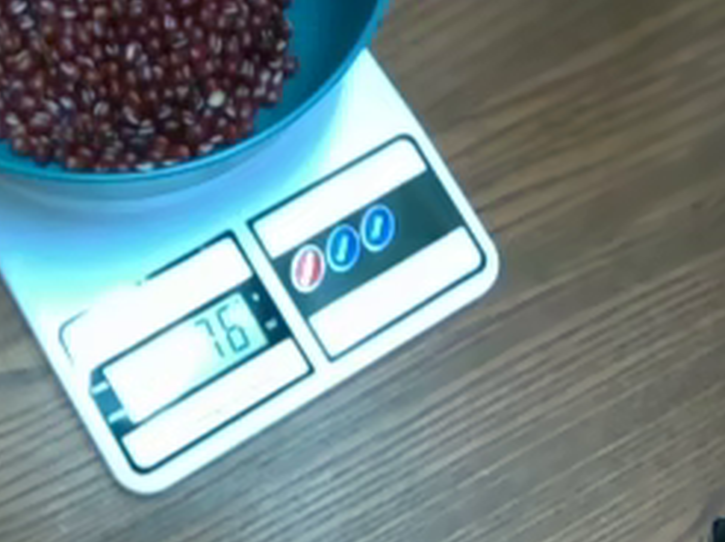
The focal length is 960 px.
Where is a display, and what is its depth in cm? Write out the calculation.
Location: (198, 349)
Endpoints: (119, 397), (256, 315)
Apparent span = √((256 - 119)² + (397 - 315)²) = 160 px
Real span ≈ 5.2 cm
Distance from the camera = focal length · real span / apparent span = 960 · 5.2 / 160 = 31.2 cm
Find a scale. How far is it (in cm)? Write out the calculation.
Location: (219, 293)
Endpoints: (33, 328), (414, 117)
Apparent span = √((414 - 33)² + (328 - 117)²) = 436 px
Real span ≈ 15.1 cm
Distance from the camera = focal length · real span / apparent span = 960 · 15.1 / 436 = 33.2 cm
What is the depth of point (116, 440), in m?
0.31
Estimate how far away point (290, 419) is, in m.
0.33
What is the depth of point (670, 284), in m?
0.35
